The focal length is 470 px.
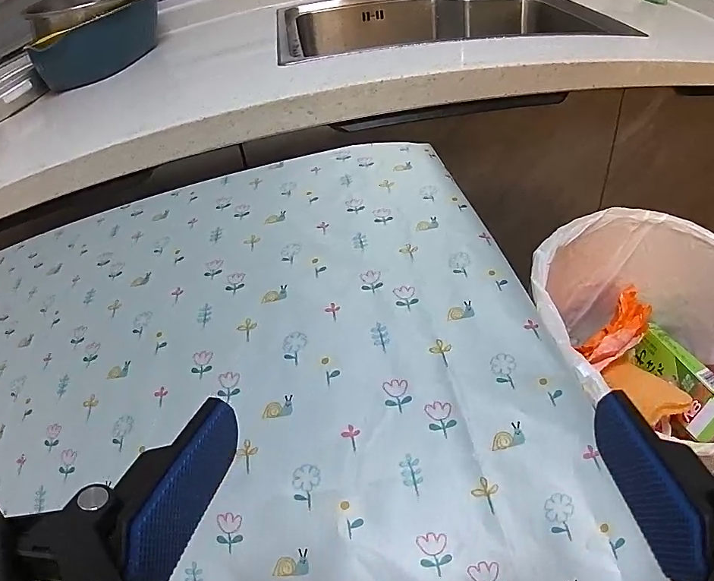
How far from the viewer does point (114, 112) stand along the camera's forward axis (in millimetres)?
531

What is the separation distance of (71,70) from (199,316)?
625 mm

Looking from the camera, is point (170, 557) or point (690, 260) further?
point (690, 260)

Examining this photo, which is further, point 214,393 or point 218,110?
point 218,110

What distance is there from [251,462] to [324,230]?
0.684ft

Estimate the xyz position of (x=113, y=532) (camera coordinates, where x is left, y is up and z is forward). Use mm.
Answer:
(45, -44, 68)

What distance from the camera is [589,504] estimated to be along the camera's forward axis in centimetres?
20.6

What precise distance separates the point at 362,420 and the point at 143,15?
2.625 ft

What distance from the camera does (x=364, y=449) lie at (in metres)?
0.254

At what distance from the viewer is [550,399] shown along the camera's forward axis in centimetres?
25.4

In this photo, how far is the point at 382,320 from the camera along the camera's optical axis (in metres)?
0.319

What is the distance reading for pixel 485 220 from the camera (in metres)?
0.652

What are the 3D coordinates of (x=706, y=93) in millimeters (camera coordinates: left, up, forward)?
(-532, 301, 524)

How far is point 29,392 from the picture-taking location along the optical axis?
1.031ft

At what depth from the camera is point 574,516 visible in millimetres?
203

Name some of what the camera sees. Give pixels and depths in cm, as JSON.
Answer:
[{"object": "flowered tablecloth", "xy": [259, 348], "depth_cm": 31.5}, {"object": "kitchen counter", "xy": [411, 83], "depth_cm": 46.9}, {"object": "steel sink", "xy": [449, 22], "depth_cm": 85.2}]

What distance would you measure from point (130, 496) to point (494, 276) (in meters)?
0.297

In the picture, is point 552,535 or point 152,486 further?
point 552,535
